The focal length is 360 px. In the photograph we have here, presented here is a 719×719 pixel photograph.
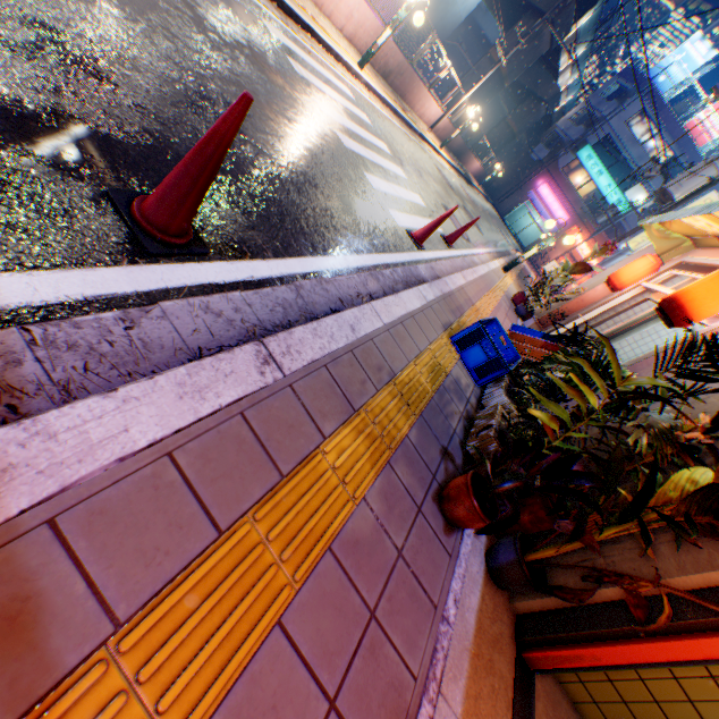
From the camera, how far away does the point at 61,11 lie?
2269mm

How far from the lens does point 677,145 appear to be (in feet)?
108

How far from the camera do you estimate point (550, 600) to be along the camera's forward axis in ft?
7.20

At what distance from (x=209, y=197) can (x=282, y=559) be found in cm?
226

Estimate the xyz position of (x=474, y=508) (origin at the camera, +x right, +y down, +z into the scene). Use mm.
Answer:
(667, 866, 2106)

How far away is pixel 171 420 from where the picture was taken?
4.22ft

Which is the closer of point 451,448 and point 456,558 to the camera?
point 456,558

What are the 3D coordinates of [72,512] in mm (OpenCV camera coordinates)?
(-763, 405, 966)

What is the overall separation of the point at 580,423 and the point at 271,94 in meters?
4.87

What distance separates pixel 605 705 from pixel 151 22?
600 cm

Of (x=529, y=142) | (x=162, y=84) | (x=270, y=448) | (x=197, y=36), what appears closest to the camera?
(x=270, y=448)

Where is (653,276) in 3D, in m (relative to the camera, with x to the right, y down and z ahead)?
(6.00, -1.70, 7.38)

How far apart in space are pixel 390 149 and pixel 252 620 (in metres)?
9.84

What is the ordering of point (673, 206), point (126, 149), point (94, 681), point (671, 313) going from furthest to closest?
1. point (673, 206)
2. point (671, 313)
3. point (126, 149)
4. point (94, 681)

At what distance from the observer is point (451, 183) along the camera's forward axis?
16.9 m

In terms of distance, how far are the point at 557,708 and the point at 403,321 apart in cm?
281

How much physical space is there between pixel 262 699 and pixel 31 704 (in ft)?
1.90

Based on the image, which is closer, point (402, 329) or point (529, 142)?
point (402, 329)

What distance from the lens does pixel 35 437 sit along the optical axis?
0.99 meters

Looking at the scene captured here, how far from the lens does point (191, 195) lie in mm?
1789

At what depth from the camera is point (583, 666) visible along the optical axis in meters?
2.03

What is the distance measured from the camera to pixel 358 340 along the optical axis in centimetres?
256

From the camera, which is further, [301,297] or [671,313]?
[671,313]
